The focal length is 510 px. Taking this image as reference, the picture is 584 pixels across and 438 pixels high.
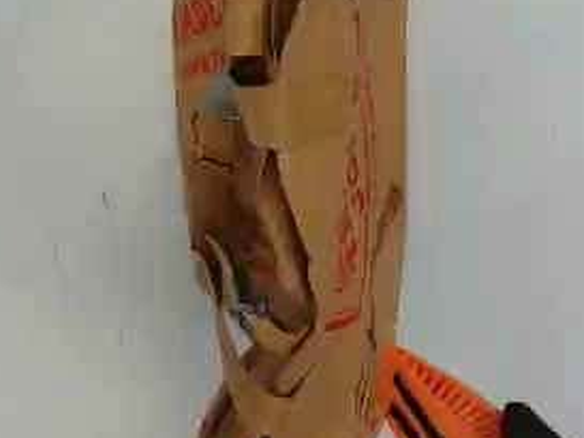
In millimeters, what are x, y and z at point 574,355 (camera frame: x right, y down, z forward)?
(279, 141, 584)

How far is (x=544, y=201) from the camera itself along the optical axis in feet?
1.758

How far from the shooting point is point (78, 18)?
1.400 feet

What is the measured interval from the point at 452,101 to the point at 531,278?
19.4 cm

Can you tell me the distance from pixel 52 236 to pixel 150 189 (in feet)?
0.366

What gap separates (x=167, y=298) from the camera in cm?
50.3

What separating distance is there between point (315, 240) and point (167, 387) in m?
0.412

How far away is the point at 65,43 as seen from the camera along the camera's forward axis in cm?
43.0

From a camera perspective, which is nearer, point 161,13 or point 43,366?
point 161,13

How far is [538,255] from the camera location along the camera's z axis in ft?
1.802

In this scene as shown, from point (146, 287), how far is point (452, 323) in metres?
0.310

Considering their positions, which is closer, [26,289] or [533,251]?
[26,289]

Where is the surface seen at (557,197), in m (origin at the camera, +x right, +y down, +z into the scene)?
(0.237, -0.018, 0.537)

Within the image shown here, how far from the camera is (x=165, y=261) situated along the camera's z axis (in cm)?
49.4

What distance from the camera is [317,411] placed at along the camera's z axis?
23.9cm

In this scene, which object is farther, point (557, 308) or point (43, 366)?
point (557, 308)

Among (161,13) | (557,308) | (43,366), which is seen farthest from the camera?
(557,308)

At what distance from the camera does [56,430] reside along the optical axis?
1.718 ft

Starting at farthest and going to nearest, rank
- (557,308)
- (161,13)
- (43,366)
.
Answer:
(557,308)
(43,366)
(161,13)

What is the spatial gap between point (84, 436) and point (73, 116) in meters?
0.356

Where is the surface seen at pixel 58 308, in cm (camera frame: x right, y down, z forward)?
(-24.0, 9.4, 48.9)

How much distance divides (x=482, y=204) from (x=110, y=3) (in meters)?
0.385

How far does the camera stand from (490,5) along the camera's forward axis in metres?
0.482
